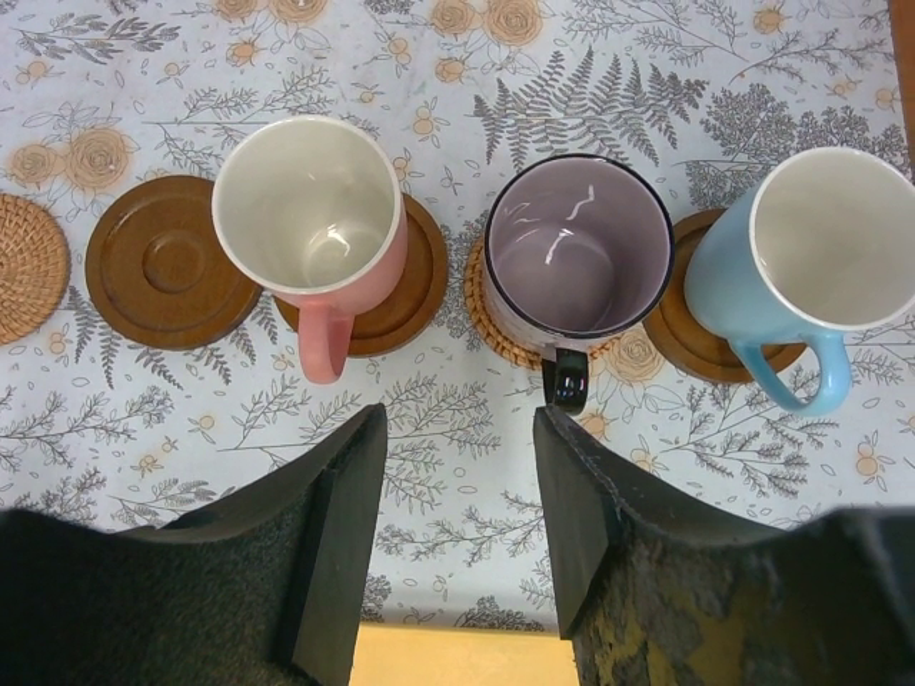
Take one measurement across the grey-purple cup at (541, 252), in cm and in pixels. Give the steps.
Actual size ≈ 8.5 cm
Edges: (489, 215), (640, 321)
Size in the image = √((640 - 489)² + (321 - 215)²) = 184 px
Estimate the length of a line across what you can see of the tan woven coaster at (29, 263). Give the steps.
Actual size ≈ 8.1 cm
Edges: (35, 203), (35, 329)
Size in the image = 329 - 203 = 126 px
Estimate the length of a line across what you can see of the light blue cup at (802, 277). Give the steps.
Actual size ≈ 11.4 cm
Edges: (742, 361), (887, 162)
Size in the image = √((887 - 742)² + (361 - 162)²) = 246 px
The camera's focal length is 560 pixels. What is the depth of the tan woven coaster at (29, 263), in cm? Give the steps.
Distance from the camera = focal length × actual size / size in the image = 560 × 8.1 / 126 = 36.0 cm
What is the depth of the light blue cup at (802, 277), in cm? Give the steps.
Distance from the camera = focal length × actual size / size in the image = 560 × 11.4 / 246 = 26.0 cm
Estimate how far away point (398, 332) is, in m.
0.335
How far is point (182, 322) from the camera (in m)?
0.335
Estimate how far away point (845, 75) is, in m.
0.373
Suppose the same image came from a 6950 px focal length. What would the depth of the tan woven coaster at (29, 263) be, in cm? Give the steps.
Distance from the camera = focal length × actual size / size in the image = 6950 × 8.1 / 126 = 446.8 cm
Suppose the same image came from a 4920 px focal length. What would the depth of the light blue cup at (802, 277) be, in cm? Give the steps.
Distance from the camera = focal length × actual size / size in the image = 4920 × 11.4 / 246 = 228.0 cm
